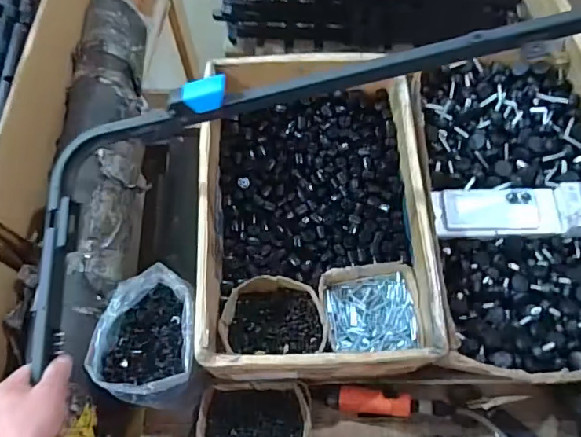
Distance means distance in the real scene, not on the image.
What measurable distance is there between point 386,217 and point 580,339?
35.3cm

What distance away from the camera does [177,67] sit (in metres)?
1.422

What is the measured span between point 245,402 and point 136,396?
0.187 meters

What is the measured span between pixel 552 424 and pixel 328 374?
405 millimetres

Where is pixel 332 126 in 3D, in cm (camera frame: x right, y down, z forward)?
(7.9, -17.4, 92.4)

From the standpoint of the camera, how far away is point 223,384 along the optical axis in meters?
0.802

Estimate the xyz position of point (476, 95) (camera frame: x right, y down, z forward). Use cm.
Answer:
(35.8, -23.6, 94.1)

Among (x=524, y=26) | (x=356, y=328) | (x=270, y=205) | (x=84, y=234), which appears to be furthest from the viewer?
(x=270, y=205)

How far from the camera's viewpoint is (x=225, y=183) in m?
0.903

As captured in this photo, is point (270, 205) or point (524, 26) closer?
point (524, 26)

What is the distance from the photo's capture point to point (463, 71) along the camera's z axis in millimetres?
960

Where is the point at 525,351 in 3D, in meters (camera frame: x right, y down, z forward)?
(0.356, 0.202, 0.742)

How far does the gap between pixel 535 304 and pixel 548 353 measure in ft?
0.269

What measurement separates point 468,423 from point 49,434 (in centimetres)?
65.1

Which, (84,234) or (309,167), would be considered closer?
(84,234)

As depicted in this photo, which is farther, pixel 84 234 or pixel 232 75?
pixel 232 75

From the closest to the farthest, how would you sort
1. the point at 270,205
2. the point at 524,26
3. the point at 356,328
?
the point at 524,26 → the point at 356,328 → the point at 270,205

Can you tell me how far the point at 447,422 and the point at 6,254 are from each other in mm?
752

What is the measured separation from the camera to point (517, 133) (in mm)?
920

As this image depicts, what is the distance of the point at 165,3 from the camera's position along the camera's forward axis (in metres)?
1.250

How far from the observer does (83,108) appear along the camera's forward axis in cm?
82.5

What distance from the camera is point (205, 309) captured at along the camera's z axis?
68.9 cm

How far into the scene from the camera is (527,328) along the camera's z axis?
0.769 metres
